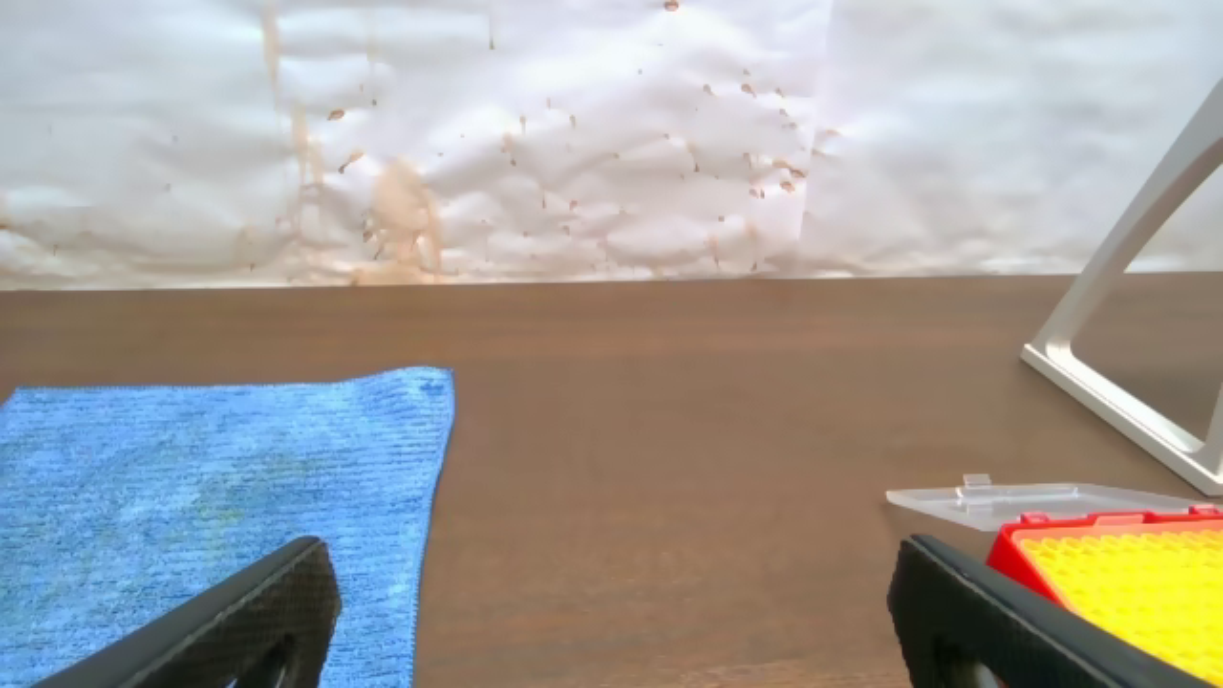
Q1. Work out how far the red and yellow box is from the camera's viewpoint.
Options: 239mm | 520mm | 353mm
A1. 239mm

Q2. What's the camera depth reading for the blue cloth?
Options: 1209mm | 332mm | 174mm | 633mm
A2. 332mm

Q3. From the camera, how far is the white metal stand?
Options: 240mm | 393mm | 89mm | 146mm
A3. 393mm

